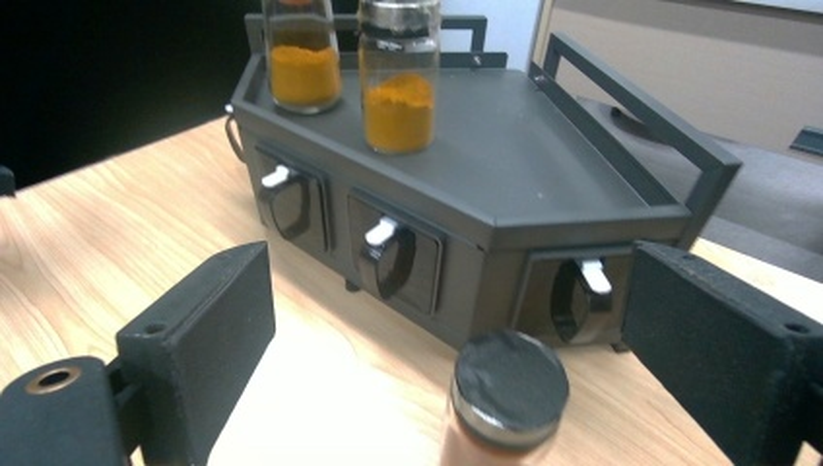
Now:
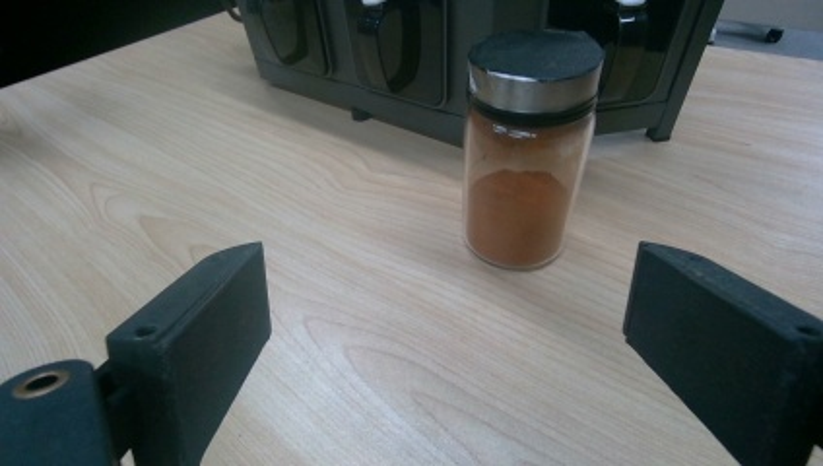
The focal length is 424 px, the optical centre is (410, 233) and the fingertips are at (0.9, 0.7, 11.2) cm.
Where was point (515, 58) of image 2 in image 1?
[494, 387]
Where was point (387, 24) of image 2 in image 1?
[386, 254]
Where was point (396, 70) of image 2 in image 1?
[390, 271]
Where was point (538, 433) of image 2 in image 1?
out of view
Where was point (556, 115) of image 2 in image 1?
[522, 445]
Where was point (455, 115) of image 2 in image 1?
[443, 325]
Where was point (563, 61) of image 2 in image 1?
[533, 401]
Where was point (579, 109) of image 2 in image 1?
[540, 440]
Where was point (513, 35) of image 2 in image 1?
[495, 343]
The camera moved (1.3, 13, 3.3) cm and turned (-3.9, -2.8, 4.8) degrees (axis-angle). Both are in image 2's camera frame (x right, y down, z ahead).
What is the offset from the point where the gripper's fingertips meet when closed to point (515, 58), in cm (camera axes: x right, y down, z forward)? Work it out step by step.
Same point in image 1: (494, 387)
Lens distortion: small
Without the rotation = (494, 387) rotated by (3.9, 2.8, -4.8) degrees = (525, 348)
Parallax in y = 348 - 58 = 290 px
Pixels from centre = 348 - 233 = 115 px
Depth = (focal length · move down - pixels from centre · move ahead) / parallax = (424 · 13 - 115 · 3.3) / 290 = (5512 - 379.5) / 290 = 5132.5 / 290 = 17.7 cm
Right of the camera = (x - centre x) · depth / focal length = (515 - 410) · 17.7 / 424 = 4.4 cm
Down from the camera = (y - centre y) · depth / focal length = (58 - 233) · 17.7 / 424 = -7.3 cm
From the fingertips = (right, down, depth) - fingertips = (4.4, -7.3, 17.7) - (0.9, 0.7, 11.2) = (3.5, -8.0, 6.5) cm
Between the fingers? no
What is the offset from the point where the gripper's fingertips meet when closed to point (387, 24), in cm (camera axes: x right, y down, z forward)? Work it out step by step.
Same point in image 1: (386, 254)
Lens distortion: small
Without the rotation = (386, 254) rotated by (3.9, 2.8, -4.8) degrees = (407, 226)
Parallax in y = 226 - 24 = 202 px
Pixels from centre = 226 - 233 = -7 px
Depth = (focal length · move down - pixels from centre · move ahead) / parallax = (424 · 13 - (-7) · 3.3) / 202 = (5512 - (-23.1)) / 202 = 5535.1 / 202 = 27.4 cm
Right of the camera = (x - centre x) · depth / focal length = (387 - 410) · 27.4 / 424 = -1.5 cm
Down from the camera = (y - centre y) · depth / focal length = (24 - 233) · 27.4 / 424 = -13.5 cm
From the fingertips = (right, down, depth) - fingertips = (-1.5, -13.5, 27.4) - (0.9, 0.7, 11.2) = (-2.4, -14.2, 16.2) cm
Between the fingers? no
